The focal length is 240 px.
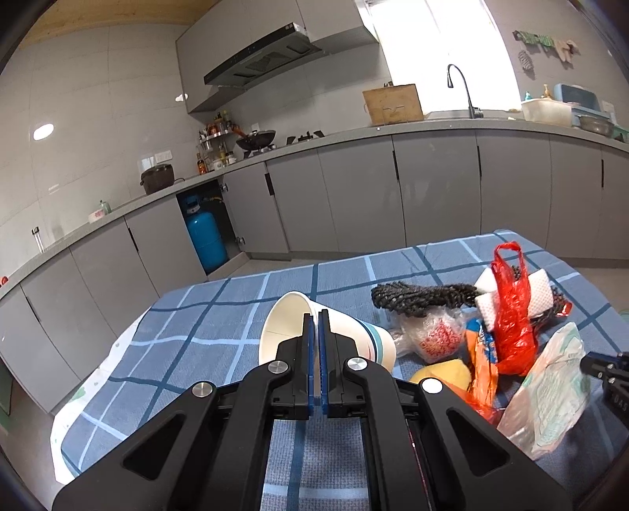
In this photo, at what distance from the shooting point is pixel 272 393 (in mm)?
70

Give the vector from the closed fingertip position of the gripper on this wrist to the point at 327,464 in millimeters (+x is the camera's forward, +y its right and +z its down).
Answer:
(26, 14, 148)

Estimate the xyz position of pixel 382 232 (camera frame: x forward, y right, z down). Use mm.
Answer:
(1314, 396, -143)

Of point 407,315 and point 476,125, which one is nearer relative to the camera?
point 407,315

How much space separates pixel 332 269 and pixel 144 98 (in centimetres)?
225.4

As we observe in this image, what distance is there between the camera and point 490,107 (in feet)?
3.44

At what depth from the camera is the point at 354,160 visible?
1191 mm

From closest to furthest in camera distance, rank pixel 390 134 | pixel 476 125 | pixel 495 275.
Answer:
1. pixel 495 275
2. pixel 476 125
3. pixel 390 134

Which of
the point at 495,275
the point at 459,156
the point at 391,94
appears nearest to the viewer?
the point at 495,275

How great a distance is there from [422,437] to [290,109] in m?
2.13

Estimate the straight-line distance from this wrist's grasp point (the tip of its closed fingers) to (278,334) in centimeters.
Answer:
5.2

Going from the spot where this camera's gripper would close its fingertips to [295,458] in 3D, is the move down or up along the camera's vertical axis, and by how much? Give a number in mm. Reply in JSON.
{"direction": "down", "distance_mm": 151}

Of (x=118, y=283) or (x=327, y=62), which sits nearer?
(x=118, y=283)

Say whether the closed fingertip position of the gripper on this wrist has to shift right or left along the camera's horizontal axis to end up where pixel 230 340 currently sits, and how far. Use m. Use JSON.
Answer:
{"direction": "left", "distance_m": 0.126}

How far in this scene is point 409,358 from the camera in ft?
0.80

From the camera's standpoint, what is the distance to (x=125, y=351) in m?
0.36

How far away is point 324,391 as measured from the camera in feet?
0.24

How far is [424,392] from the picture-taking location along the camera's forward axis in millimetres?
61

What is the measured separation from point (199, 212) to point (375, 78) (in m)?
1.66

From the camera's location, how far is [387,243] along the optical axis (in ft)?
4.37

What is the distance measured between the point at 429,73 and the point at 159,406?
78.46 inches

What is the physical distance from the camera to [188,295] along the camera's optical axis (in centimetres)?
51.2

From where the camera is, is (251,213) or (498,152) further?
(251,213)

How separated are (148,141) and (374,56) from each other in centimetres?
190.2

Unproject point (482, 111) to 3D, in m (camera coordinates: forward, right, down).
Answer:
(1.046, 1.084, -0.930)

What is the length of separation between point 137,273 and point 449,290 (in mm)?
1497

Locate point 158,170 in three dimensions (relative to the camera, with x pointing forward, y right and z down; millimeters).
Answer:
(1345, -1049, -597)
